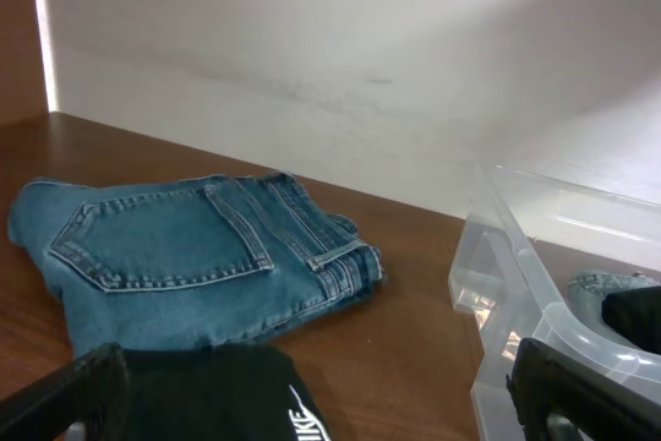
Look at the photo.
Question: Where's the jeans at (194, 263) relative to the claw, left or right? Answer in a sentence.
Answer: Relative to my fingers, the jeans at (194, 263) is on my left.

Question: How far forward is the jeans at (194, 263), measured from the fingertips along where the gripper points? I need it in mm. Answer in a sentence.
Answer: Depth-wise, along the approach, the jeans at (194, 263) lies in front of the fingers by 194 mm.

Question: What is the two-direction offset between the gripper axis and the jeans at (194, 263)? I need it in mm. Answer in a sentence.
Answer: To line the gripper up with the jeans at (194, 263) in its own frame, it should move 102 mm to the left and 95 mm down.

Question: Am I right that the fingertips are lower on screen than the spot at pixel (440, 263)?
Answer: Yes.

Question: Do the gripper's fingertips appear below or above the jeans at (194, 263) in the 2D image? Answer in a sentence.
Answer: The gripper's fingertips appear below the jeans at (194, 263) in the 2D image.

